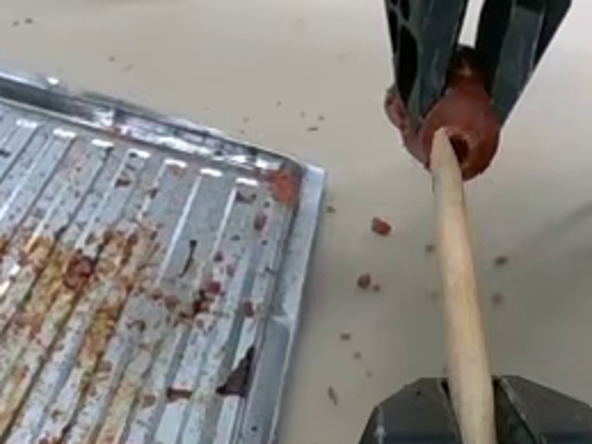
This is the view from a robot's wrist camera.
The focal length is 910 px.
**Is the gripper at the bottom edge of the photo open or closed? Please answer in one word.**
Closed

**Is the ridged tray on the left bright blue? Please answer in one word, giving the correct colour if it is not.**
Silver

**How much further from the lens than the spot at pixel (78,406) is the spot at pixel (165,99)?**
6.1 inches.

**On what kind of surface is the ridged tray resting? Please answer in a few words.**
A plain, pale beige surface

